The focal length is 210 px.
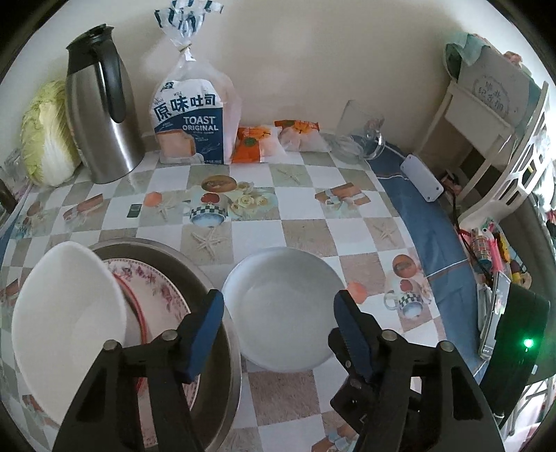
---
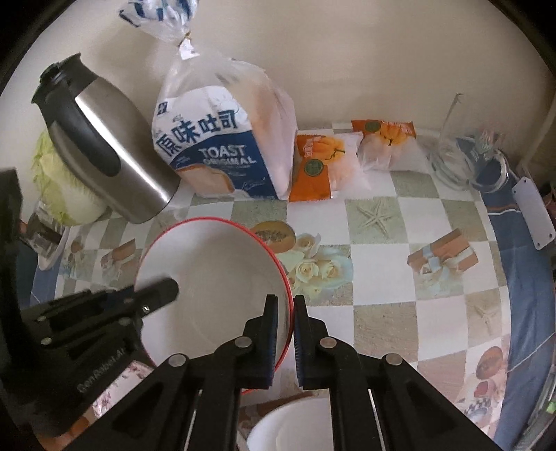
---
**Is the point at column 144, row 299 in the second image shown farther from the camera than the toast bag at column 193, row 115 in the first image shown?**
No

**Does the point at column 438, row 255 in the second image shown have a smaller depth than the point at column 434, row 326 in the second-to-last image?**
Yes

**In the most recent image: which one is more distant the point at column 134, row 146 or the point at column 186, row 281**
The point at column 134, row 146

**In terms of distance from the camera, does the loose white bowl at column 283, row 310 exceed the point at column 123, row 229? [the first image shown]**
No

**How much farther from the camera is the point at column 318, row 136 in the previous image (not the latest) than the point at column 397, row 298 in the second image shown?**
199 millimeters

